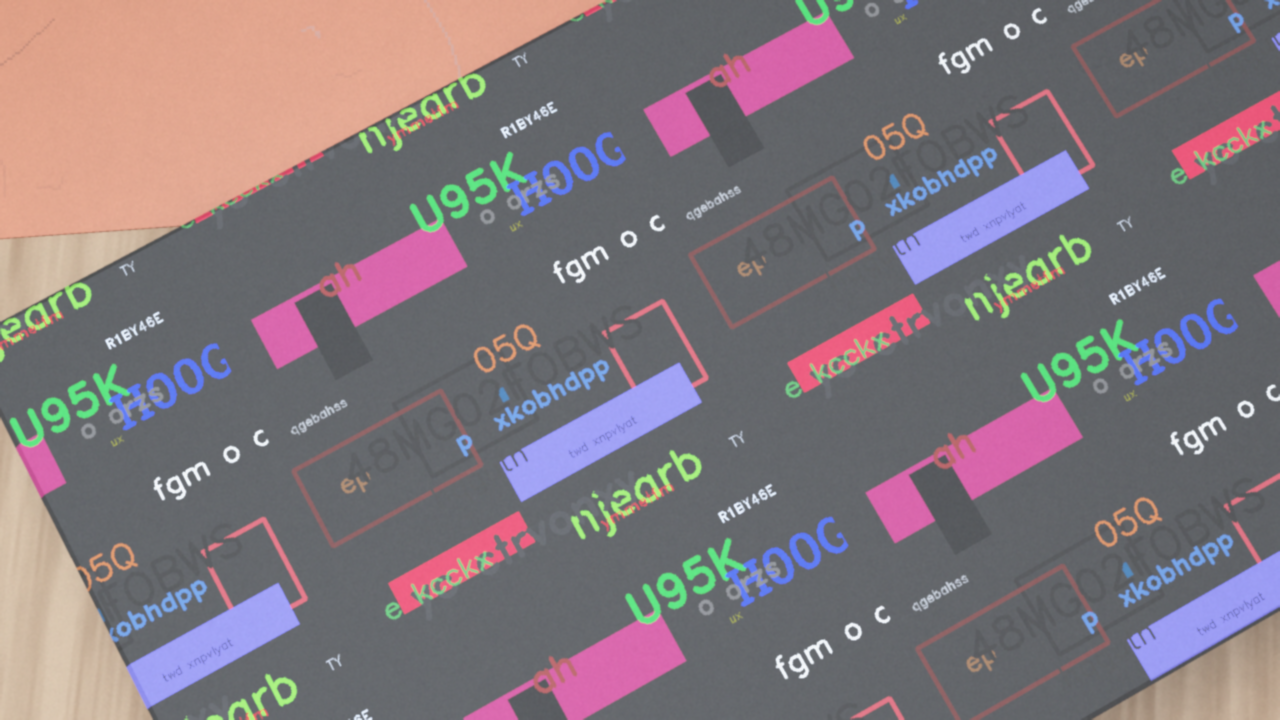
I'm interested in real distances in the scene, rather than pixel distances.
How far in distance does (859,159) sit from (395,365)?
6.9 cm

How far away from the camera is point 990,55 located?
0.285 m

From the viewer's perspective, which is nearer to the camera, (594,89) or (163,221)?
(594,89)

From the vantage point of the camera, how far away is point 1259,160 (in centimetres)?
28.2

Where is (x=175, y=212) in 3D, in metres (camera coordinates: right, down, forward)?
(-0.075, -0.024, 0.332)

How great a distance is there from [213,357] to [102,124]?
7.5cm

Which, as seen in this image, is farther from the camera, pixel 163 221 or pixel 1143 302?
pixel 163 221

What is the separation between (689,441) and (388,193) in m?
0.053

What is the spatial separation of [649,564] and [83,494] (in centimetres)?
7.6

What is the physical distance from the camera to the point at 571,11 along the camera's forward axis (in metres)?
0.338

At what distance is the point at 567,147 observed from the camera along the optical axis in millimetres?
283

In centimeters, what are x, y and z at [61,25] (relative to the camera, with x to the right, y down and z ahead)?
(-9.5, -5.5, 33.8)

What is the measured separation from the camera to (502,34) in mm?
338

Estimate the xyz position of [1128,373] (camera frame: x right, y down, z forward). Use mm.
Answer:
(66, 2, 277)

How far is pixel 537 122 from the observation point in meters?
0.284

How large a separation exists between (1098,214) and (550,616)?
9.2cm

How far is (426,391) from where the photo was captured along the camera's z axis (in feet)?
0.908

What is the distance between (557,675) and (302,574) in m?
0.036

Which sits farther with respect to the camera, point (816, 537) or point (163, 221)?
point (163, 221)

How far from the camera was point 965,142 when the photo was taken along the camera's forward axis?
283 mm

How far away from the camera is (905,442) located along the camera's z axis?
275mm
